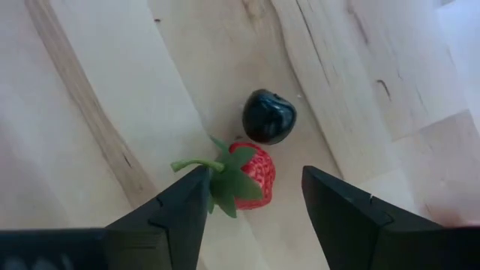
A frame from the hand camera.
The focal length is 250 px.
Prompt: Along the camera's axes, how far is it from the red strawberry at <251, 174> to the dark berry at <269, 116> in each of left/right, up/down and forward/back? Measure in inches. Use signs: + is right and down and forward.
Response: (+0.3, -1.0, -0.1)

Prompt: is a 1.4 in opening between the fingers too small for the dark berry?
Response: No.

